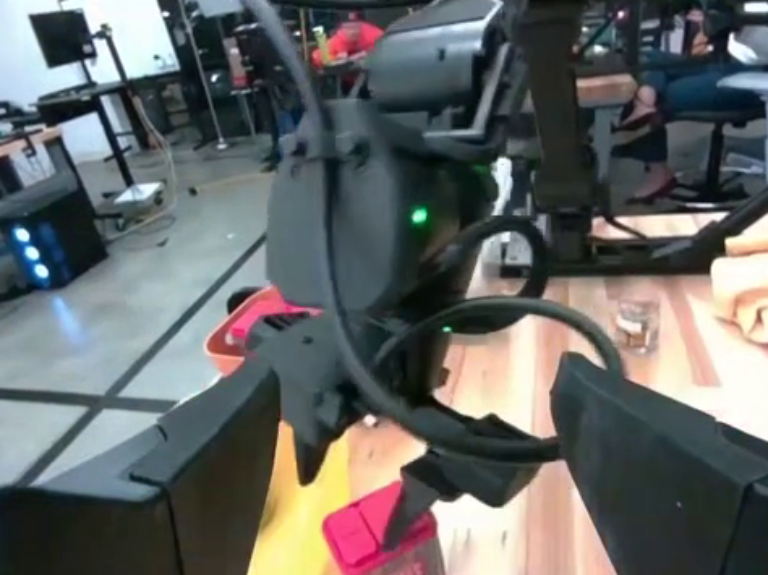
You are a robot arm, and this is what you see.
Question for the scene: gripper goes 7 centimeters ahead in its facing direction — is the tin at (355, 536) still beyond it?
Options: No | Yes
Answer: Yes
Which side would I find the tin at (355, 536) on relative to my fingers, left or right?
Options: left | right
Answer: left
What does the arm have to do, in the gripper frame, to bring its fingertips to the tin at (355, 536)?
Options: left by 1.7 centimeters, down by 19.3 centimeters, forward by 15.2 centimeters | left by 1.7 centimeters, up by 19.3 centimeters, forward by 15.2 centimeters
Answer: left by 1.7 centimeters, down by 19.3 centimeters, forward by 15.2 centimeters
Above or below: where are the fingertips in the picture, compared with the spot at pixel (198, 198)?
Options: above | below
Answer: below
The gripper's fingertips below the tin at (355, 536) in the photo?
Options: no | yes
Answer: no
